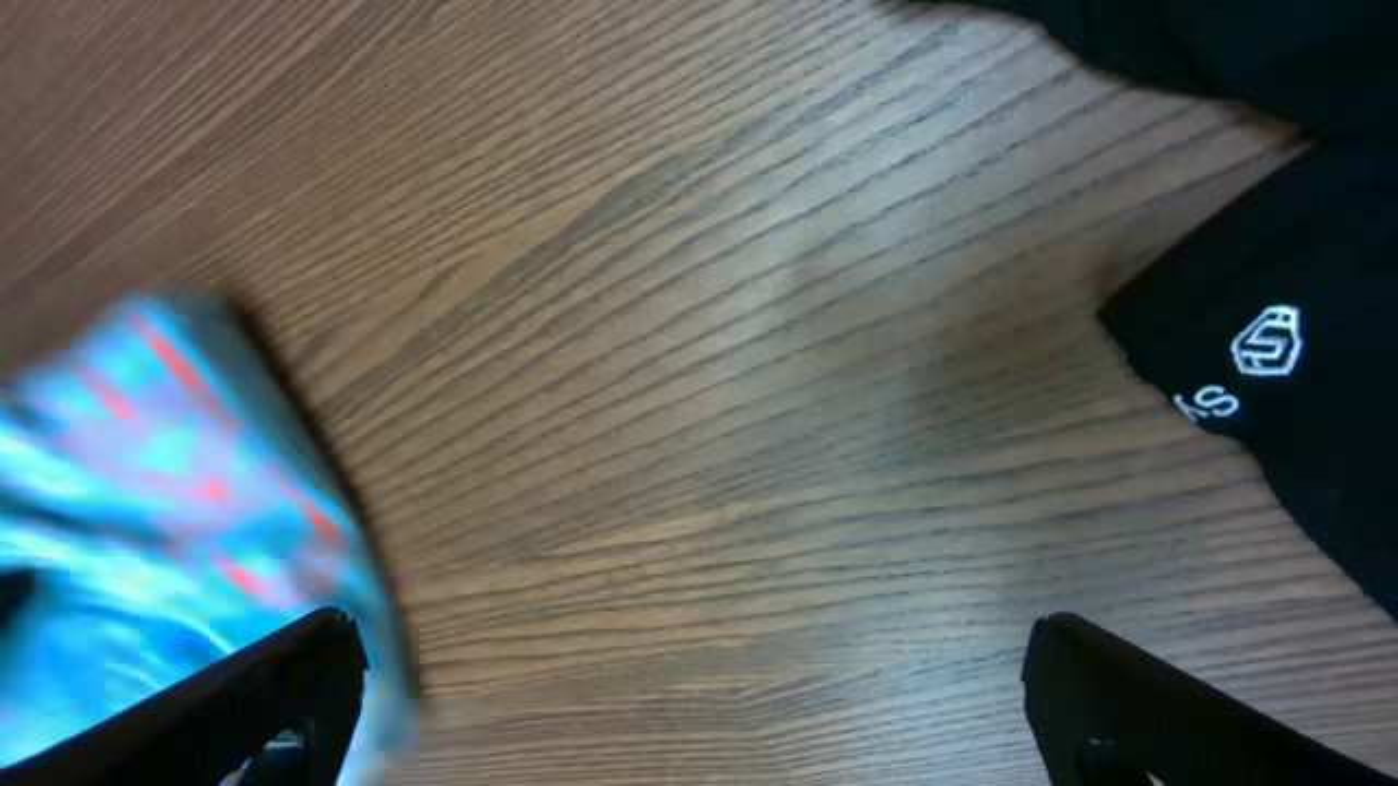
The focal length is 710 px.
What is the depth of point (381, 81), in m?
0.262
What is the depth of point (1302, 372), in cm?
17.6
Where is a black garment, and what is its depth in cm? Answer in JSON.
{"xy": [1294, 55], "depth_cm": 16.5}
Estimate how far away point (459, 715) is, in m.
0.333
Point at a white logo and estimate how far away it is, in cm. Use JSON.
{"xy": [1270, 341], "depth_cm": 17.6}
